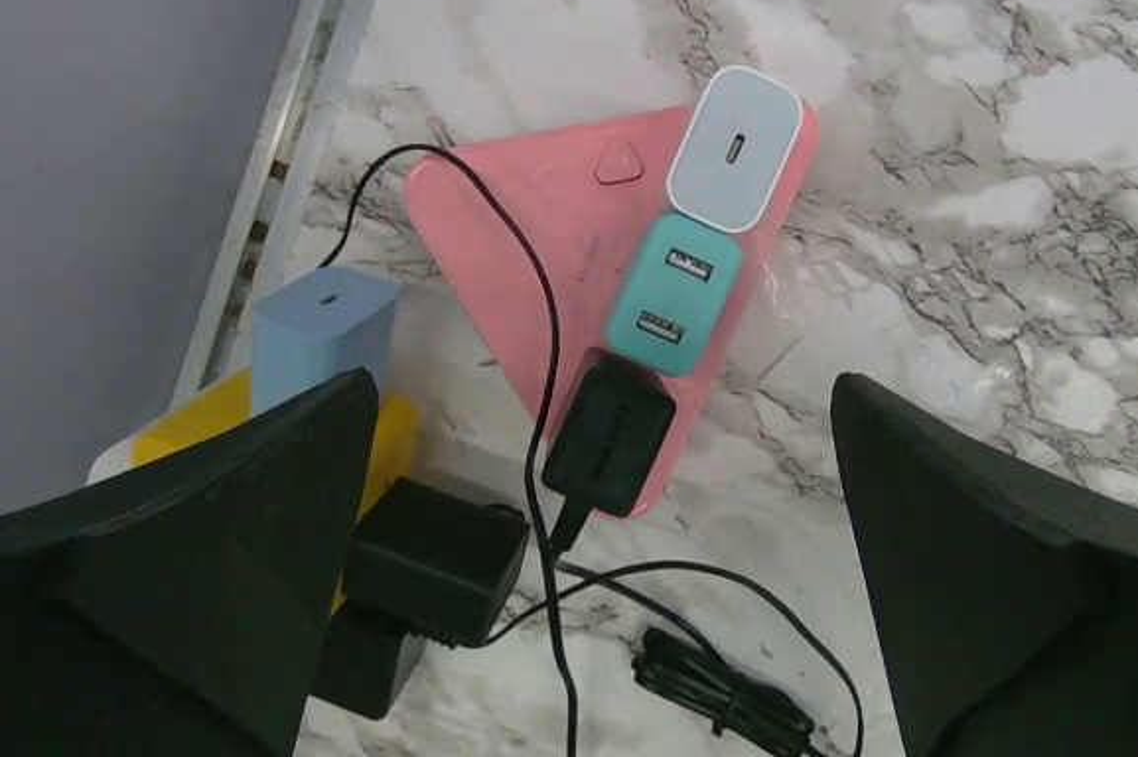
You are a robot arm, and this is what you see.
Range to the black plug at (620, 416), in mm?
Roughly 200 mm.

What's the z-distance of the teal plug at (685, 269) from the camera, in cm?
20.4 cm or so.

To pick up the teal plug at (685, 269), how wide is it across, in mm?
26 mm, roughly.

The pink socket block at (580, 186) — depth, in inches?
It's 9.6 in away.

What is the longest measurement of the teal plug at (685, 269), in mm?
39 mm, roughly.

